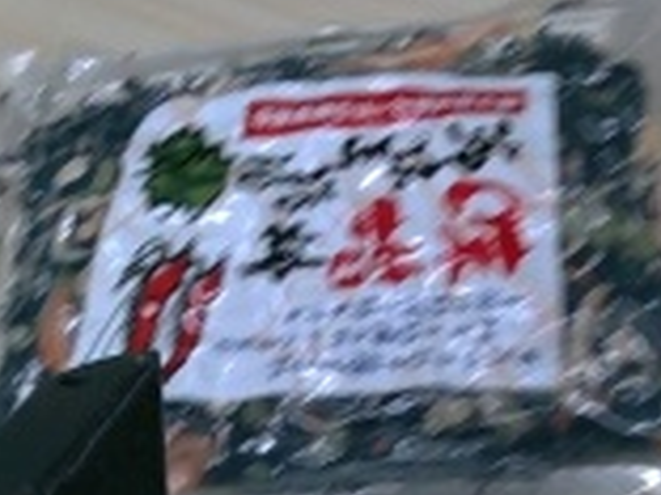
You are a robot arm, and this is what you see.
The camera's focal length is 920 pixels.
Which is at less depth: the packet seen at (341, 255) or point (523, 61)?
packet seen at (341, 255)
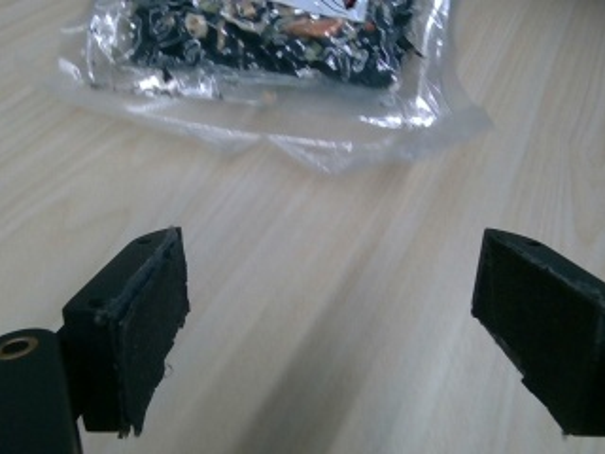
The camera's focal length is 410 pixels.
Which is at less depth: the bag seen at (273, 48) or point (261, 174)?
point (261, 174)
